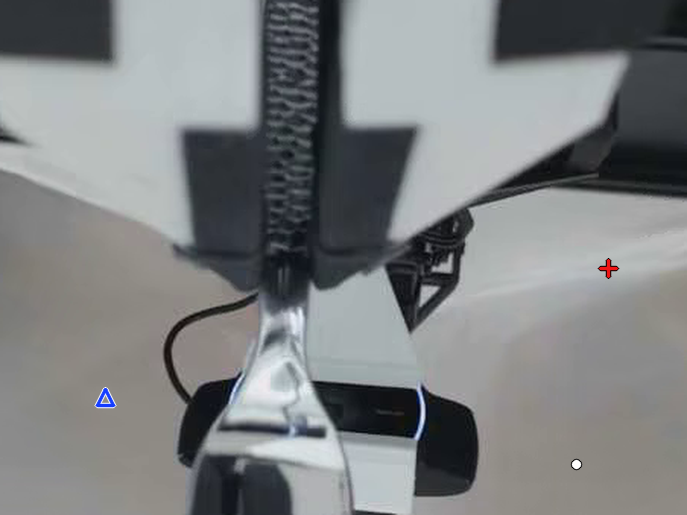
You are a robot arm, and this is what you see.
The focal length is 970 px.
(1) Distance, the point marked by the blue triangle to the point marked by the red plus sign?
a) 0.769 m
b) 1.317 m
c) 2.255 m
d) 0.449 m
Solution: d
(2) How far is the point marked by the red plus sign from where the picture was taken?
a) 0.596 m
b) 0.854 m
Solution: b
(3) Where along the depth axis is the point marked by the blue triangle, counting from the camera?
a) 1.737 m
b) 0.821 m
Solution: b
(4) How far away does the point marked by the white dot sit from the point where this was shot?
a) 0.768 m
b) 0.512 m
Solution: a
